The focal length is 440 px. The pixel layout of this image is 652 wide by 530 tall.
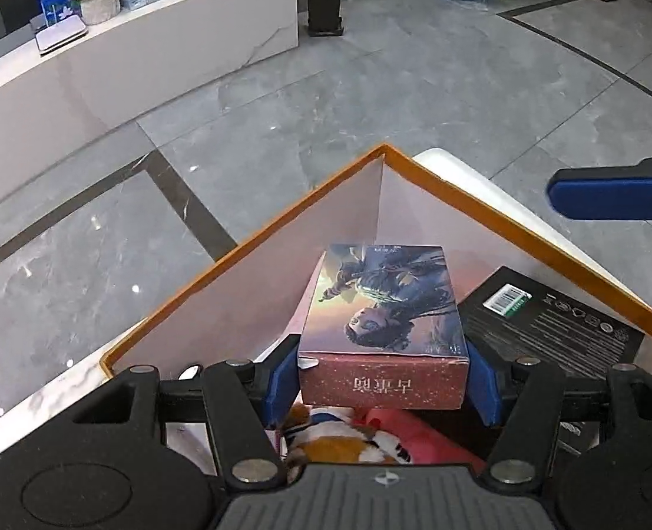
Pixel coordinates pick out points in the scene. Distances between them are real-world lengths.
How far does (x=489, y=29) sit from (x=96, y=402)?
1.867 m

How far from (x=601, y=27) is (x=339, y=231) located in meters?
2.267

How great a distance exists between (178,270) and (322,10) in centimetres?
107.3

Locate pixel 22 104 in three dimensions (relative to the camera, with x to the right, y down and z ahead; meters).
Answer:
(-0.809, -0.390, 0.889)

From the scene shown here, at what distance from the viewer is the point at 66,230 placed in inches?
36.18

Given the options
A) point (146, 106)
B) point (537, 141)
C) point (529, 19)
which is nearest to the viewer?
point (537, 141)

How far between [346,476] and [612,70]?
6.309ft

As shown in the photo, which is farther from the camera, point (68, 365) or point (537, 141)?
point (537, 141)

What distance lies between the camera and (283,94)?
47.36 inches

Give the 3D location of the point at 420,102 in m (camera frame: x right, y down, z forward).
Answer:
(0.263, -0.463, 1.174)

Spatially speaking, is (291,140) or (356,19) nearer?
(291,140)

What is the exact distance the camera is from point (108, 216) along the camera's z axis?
0.938 meters

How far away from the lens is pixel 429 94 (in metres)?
1.195

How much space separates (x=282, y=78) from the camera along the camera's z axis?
1258 millimetres

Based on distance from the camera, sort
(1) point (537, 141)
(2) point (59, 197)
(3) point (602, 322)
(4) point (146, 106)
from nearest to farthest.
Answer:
1. (3) point (602, 322)
2. (2) point (59, 197)
3. (1) point (537, 141)
4. (4) point (146, 106)

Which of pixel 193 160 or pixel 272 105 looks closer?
pixel 193 160

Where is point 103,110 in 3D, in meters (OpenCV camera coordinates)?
(-0.643, -0.417, 1.076)

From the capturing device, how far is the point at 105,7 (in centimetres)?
94.7

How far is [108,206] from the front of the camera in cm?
95.6

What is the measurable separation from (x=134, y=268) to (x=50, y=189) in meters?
0.432

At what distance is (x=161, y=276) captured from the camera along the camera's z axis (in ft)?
2.756

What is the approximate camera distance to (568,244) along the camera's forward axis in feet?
1.157

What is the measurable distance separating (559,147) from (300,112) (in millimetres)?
725
